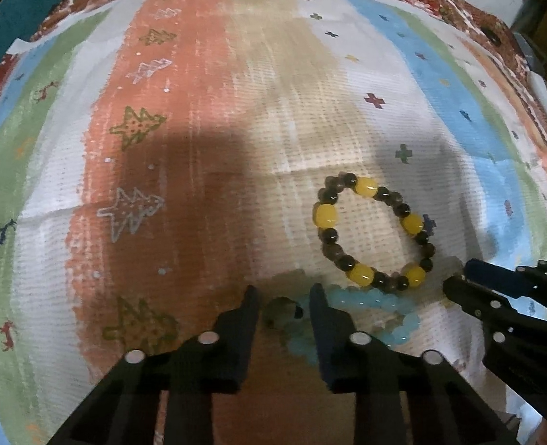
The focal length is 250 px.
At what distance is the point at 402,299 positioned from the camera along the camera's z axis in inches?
5.12

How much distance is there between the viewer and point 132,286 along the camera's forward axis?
0.111 m

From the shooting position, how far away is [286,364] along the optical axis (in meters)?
0.111

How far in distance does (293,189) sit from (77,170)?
149 mm

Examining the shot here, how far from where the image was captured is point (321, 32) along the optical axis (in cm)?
21.1

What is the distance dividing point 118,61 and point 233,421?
0.987 feet

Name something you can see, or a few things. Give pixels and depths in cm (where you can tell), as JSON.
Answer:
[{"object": "light-blue bead bracelet", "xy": [363, 303]}, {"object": "striped cloth", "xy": [199, 150], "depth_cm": 14.6}]

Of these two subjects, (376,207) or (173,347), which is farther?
(376,207)

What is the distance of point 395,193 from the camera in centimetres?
15.0

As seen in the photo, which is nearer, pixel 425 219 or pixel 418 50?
pixel 425 219

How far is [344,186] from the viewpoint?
0.149m

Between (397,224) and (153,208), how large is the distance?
151 millimetres

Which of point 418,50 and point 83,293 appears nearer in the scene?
point 83,293

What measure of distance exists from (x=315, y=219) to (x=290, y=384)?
93 millimetres

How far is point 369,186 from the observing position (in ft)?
0.486

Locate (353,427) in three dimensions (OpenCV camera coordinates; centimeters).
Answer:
(4.7, 12.1, 10.1)

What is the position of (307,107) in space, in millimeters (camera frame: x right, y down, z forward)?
(25, -86, 167)

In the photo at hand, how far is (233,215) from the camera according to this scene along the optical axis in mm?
135
